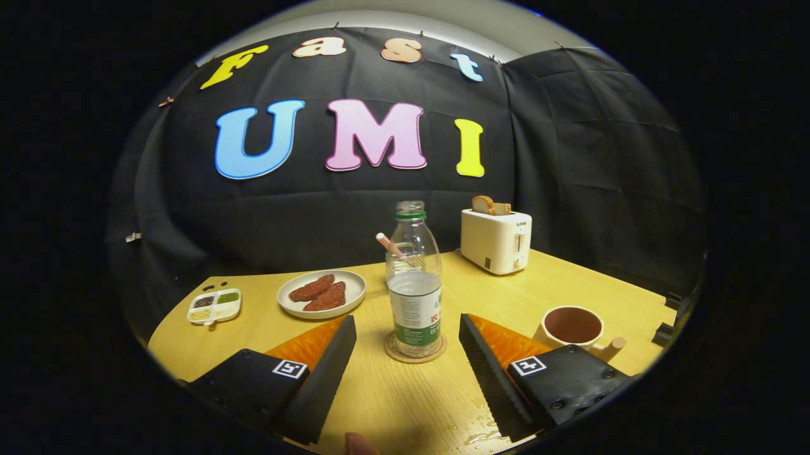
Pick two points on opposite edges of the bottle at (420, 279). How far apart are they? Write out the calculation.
Real span ≈ 5.4 cm
Opposite edges: (386, 279), (440, 279)
Span in the image = 440 - 386 = 54 px
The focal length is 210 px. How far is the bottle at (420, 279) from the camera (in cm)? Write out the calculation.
Distance = focal length * real span / span in the image = 210 * 5.4 / 54 = 21.0 cm
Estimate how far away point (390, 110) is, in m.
0.58
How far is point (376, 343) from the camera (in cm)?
24.6
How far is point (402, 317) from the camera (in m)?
0.21
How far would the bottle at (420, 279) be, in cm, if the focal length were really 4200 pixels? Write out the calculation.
Distance = focal length * real span / span in the image = 4200 * 5.4 / 54 = 420.0 cm
